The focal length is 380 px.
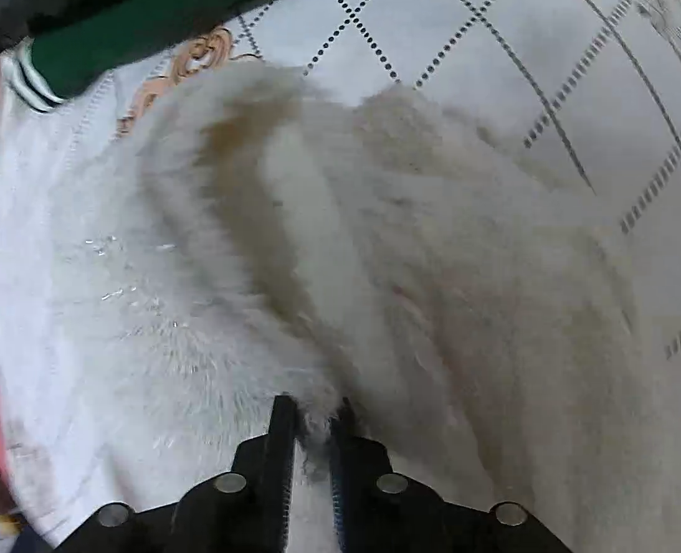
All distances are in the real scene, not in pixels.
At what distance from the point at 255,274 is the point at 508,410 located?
137mm

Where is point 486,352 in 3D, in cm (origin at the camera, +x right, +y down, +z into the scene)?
(7.0, 3.5, 17.0)

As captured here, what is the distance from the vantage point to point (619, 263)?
158 mm

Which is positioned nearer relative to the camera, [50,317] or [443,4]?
[443,4]

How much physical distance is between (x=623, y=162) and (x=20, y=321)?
587mm

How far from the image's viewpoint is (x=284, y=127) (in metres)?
0.197

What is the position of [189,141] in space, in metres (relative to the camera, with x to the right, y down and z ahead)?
(-0.079, -0.074, 0.186)

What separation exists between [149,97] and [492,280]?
266 millimetres

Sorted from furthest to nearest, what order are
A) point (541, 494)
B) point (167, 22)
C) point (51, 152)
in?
point (51, 152) > point (167, 22) > point (541, 494)

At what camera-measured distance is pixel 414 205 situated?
0.583 ft

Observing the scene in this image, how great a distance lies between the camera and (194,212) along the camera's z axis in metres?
0.179

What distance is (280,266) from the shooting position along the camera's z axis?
0.578 ft

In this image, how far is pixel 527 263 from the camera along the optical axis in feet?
0.552

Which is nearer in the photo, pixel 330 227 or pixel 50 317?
pixel 330 227

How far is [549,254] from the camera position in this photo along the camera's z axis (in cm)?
16.6

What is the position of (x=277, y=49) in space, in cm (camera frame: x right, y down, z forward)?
(-3.6, -14.1, 20.6)

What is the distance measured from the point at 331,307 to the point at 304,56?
0.150m

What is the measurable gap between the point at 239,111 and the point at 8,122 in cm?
42.1

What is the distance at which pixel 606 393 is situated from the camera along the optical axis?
0.153 m

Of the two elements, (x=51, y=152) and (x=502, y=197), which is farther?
(x=51, y=152)

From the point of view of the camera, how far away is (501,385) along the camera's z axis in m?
0.167

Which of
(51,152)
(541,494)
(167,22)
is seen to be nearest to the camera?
(541,494)

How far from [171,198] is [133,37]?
15.6cm
